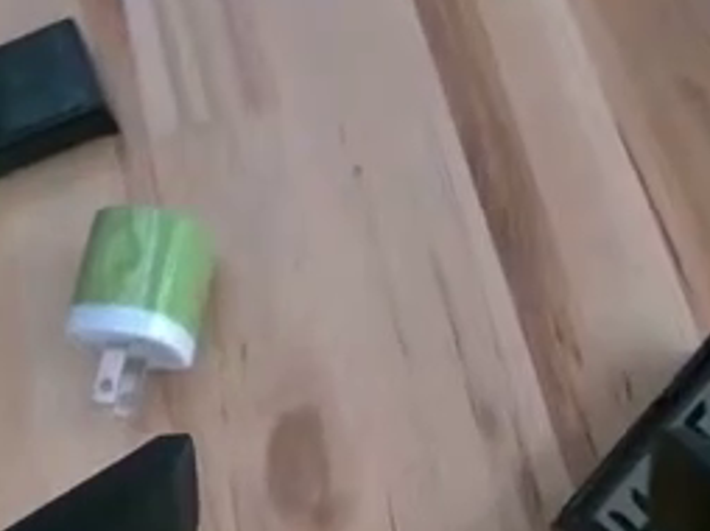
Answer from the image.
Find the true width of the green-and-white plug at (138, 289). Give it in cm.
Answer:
My estimate is 3.2 cm.
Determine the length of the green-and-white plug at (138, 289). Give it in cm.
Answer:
I'd guess 5.2 cm.
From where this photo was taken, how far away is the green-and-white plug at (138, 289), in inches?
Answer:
Roughly 8.8 in from the viewpoint.
